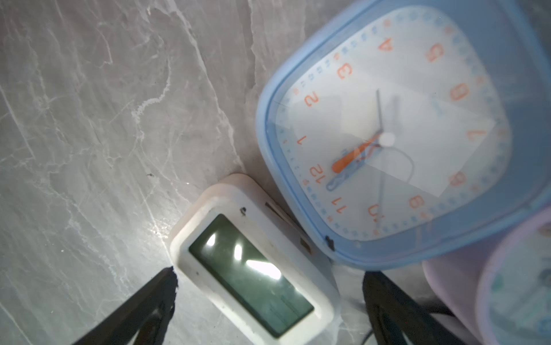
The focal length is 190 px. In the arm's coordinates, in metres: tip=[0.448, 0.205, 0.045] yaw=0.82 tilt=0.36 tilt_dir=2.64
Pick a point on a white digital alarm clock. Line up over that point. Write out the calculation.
White digital alarm clock: at (253, 266)
Going straight down, the gripper lands at: (271, 279)
Error right in the picture ≈ -0.009 m
Error up in the picture ≈ 0.005 m
Picture right, in the arm's axes = (cos(yaw), sin(yaw)) = (cos(0.82), sin(0.82)) = (0.682, 0.731)
Picture up, in the arm's axes = (-sin(yaw), cos(yaw)) = (-0.731, 0.682)
Move = error right · picture right + error up · picture up = -0.009 · (0.682, 0.731) + 0.005 · (-0.731, 0.682) = (-0.010, -0.003) m
New position = tip + move = (0.448, 0.205) + (-0.010, -0.003) = (0.438, 0.202) m
Distance to move = √((-0.010)² + (-0.003)²) = 0.010 m
Lined up before the move (within 0.02 m)? 0.010 < 0.02, so yes
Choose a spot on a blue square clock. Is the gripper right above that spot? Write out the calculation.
Blue square clock: at (402, 134)
Going straight down, the gripper lands at: (271, 279)
Error right in the picture ≈ 0.052 m
Error up in the picture ≈ 0.065 m
Picture right, in the arm's axes = (cos(yaw), sin(yaw)) = (cos(0.82), sin(0.82)) = (0.682, 0.731)
Picture up, in the arm's axes = (-sin(yaw), cos(yaw)) = (-0.731, 0.682)
Move = error right · picture right + error up · picture up = 0.052 · (0.682, 0.731) + 0.065 · (-0.731, 0.682) = (-0.012, 0.082) m
New position = tip + move = (0.448, 0.205) + (-0.012, 0.082) = (0.436, 0.287) m
Distance to move = √((-0.012)² + 0.082²) = 0.083 m
Lined up (within 0.02 m)? 0.083 ≥ 0.02, so no
